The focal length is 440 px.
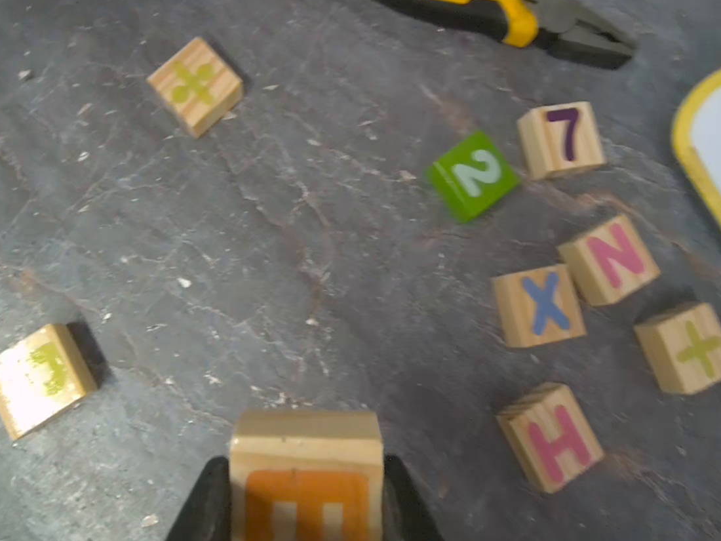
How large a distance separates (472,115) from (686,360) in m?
0.141

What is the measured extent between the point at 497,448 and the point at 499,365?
3.3 centimetres

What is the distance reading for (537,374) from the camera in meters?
0.217

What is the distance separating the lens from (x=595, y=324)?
0.228 metres

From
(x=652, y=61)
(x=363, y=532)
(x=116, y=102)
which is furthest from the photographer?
(x=652, y=61)

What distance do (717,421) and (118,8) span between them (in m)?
0.342

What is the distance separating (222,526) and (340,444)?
24 millimetres

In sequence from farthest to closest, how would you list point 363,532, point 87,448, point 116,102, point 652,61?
point 652,61 > point 116,102 > point 87,448 > point 363,532

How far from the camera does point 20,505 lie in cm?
16.3

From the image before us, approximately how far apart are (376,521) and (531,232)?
0.174m

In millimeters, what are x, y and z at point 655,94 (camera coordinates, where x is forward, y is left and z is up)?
(254, -157, 89)

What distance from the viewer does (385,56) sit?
0.224 m

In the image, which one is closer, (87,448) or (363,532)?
(363,532)

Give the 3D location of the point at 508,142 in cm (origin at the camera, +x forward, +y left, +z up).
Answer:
(23.2, -7.3, 6.1)

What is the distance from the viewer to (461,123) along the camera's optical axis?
0.747 ft

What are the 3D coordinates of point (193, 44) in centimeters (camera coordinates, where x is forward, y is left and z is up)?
(18.8, 7.7, 9.6)

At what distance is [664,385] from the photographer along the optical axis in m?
0.226

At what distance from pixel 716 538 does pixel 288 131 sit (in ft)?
0.851

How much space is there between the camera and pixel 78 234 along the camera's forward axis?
0.180 metres

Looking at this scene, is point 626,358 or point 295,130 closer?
point 295,130

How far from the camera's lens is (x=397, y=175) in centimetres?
21.6

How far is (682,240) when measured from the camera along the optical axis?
0.244 meters
